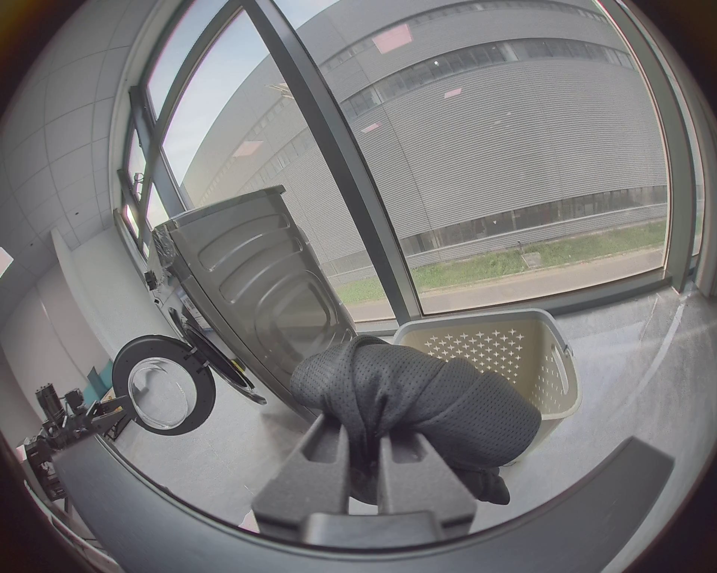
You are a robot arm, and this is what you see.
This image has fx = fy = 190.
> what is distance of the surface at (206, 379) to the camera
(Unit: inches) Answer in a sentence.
Relative to the camera, the surface at (206, 379) sits at a depth of 24.7 inches.
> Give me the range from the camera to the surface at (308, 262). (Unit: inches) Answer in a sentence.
The camera sees the surface at (308, 262) at a depth of 23.8 inches.
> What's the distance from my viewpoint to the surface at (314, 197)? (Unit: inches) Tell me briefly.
The surface at (314, 197) sits 30.7 inches from the camera.
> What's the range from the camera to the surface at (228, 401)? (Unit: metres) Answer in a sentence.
The surface at (228, 401) lies at roughly 1.023 metres from the camera.
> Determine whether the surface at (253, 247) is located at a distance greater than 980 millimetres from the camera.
No.
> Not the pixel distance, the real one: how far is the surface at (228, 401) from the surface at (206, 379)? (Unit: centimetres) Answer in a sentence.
The segment joining the surface at (228, 401) and the surface at (206, 379) has a length of 60.1 centimetres.
